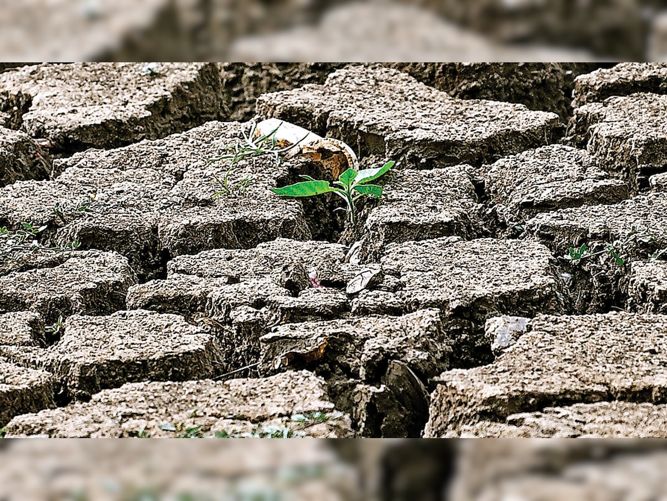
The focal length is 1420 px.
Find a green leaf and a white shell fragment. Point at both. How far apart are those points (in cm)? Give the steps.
Green leaf: pixel (304, 189), depth ≈ 81.2 cm
White shell fragment: pixel (310, 145), depth ≈ 86.6 cm
Difference in the image plane ≈ 2.9 cm
Depth difference = 86.6 − 81.2 = 5.4 cm
Total distance = √(difference in the image plane² + depth difference²) = √(2.9² + 5.4²) = 6.1 cm
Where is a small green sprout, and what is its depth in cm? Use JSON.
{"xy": [341, 187], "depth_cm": 83.0}
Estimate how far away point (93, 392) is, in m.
0.68
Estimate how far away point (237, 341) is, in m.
0.71
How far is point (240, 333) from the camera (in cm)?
71.4
